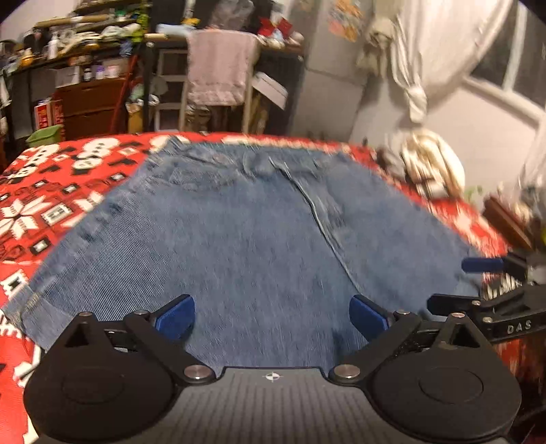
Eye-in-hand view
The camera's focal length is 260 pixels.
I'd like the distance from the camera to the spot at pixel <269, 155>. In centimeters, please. 37.9 cm.
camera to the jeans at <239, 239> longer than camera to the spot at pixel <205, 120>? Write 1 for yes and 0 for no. 0
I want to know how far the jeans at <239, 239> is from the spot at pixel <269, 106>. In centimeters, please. 164.0 cm.
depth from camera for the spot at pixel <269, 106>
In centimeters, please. 159.3 cm.
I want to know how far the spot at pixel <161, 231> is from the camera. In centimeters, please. 21.2 cm.
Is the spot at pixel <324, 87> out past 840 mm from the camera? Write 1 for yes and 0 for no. 1
